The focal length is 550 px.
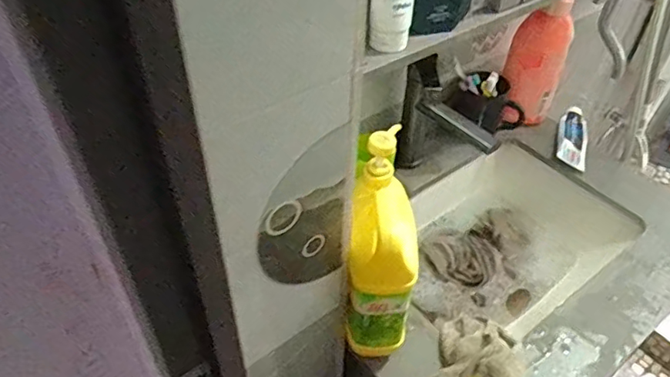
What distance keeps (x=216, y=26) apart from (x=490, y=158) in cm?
81.4

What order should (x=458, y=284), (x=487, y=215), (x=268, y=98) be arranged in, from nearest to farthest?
(x=268, y=98), (x=458, y=284), (x=487, y=215)

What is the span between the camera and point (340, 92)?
417 millimetres

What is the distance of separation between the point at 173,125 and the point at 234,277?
0.622ft

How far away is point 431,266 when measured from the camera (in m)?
0.890

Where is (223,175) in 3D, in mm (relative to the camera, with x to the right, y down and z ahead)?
(-77, -9, 379)

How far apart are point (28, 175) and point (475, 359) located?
49.1cm

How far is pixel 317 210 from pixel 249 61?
6.99 inches

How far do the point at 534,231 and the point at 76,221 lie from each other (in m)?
0.747

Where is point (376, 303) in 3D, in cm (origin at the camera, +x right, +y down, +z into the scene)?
(4.4, 12.0, 57.0)

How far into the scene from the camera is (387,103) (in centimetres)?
86.0

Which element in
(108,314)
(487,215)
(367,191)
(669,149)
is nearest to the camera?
(367,191)

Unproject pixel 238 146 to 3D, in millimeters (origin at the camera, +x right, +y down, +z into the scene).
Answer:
(-66, -28, 371)

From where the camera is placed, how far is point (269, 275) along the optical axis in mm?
489

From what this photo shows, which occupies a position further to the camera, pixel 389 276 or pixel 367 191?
pixel 367 191

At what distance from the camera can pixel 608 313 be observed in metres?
0.735

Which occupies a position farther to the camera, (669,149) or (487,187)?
(669,149)

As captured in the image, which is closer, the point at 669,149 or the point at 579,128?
the point at 579,128

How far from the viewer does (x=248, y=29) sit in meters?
0.325

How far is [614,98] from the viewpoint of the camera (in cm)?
151.5

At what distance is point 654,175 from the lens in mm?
2040

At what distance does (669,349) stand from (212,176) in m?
1.615

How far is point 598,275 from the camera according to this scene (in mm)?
778
